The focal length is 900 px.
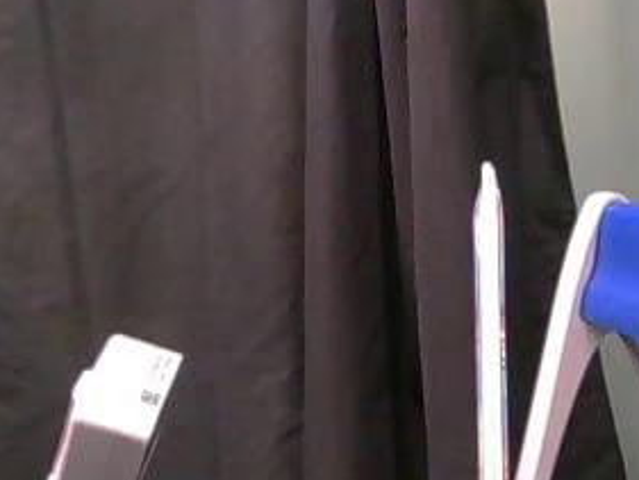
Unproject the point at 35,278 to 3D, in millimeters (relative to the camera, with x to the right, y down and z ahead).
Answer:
(-374, 51, 1255)

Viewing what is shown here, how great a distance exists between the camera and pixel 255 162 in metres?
1.144

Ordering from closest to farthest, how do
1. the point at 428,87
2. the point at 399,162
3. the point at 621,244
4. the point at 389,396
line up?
the point at 621,244
the point at 428,87
the point at 399,162
the point at 389,396

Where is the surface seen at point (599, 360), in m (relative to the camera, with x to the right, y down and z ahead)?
(0.345, 0.149, 1.074)

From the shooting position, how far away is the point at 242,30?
115.2 centimetres

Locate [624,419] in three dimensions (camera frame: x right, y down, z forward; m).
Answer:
(0.393, 0.233, 1.120)

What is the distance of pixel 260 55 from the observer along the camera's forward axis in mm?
1136

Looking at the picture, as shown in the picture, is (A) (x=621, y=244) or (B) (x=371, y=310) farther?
(B) (x=371, y=310)

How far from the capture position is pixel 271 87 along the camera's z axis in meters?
1.125

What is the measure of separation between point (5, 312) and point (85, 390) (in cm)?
105.2

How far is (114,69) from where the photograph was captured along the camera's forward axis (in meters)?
1.209

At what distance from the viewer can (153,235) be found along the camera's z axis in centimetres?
122.0

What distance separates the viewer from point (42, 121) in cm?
123.2

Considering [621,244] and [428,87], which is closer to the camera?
[621,244]

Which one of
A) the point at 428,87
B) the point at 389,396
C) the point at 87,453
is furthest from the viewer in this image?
the point at 389,396

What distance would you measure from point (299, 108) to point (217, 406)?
40.3cm

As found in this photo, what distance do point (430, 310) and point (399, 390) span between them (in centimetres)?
20.2

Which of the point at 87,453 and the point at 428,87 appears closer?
the point at 87,453

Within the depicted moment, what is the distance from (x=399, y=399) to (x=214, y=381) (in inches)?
10.20

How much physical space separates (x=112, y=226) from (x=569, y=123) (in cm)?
66.5

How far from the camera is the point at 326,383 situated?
106.9 centimetres

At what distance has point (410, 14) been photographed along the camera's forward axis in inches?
35.95

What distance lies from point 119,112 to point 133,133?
32mm
